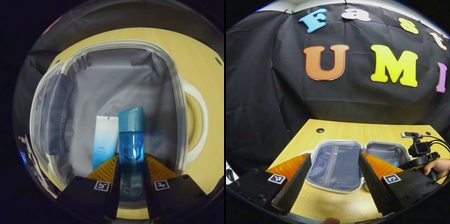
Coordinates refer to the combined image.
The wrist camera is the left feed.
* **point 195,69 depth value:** 223 mm
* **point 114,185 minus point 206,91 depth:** -128 mm
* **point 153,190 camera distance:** 49 mm
